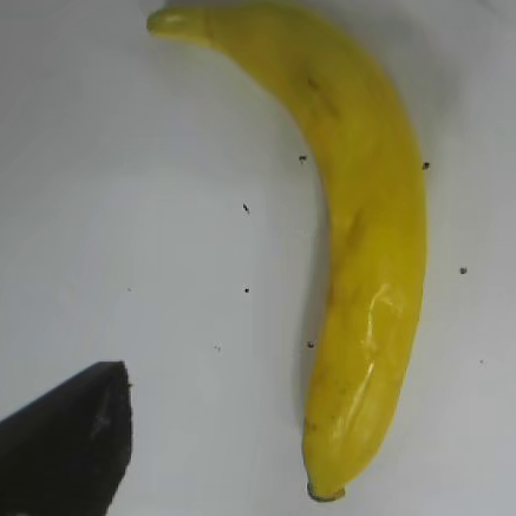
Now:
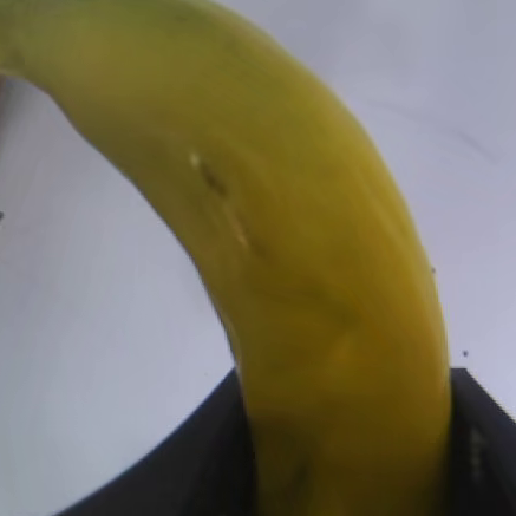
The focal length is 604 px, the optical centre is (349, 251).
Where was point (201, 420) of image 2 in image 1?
on the gripper
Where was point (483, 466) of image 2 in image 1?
on the gripper
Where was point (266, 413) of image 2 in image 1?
moved
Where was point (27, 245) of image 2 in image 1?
out of view
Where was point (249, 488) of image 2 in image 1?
on the gripper
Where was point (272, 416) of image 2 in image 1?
moved
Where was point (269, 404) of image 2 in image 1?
moved
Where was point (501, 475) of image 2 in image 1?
on the gripper
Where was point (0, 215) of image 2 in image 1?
out of view
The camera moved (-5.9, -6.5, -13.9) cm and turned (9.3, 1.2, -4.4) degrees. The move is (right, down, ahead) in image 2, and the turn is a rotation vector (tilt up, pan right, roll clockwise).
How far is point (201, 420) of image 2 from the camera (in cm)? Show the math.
Match in image 1: it moves with the camera, so can't triangulate
Estimated depth ≈ 9.4 cm
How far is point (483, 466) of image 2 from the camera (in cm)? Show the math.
Match in image 1: it moves with the camera, so can't triangulate
Estimated depth ≈ 8.7 cm
